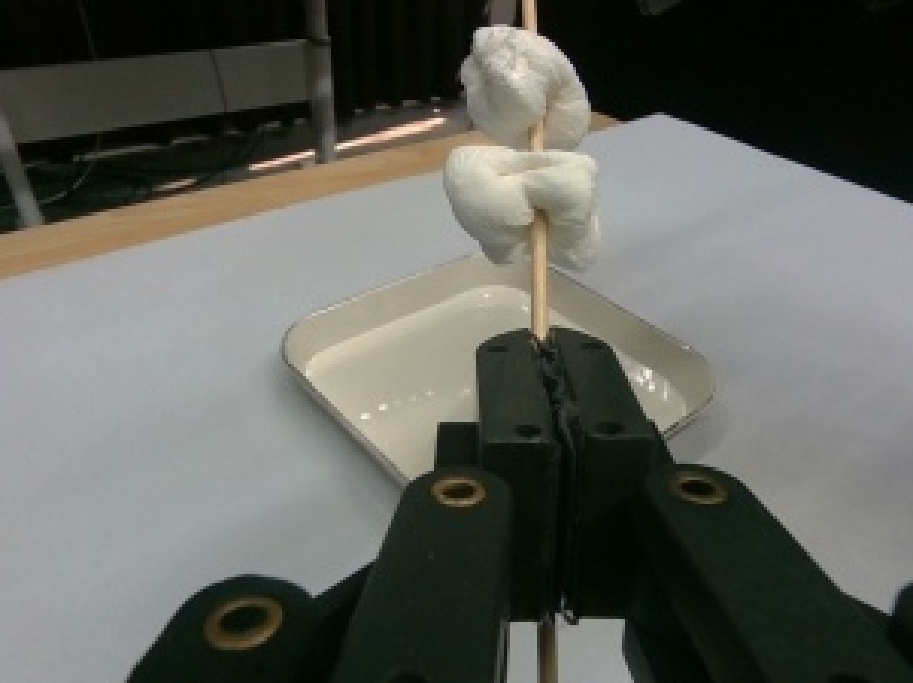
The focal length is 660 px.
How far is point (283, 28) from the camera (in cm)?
194.6
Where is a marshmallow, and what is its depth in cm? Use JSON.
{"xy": [517, 74], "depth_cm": 15.8}
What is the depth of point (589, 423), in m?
0.082
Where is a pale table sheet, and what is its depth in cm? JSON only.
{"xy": [95, 459], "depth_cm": 25.0}
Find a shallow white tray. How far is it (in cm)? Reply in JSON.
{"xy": [380, 353], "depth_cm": 31.1}
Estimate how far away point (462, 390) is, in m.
0.295
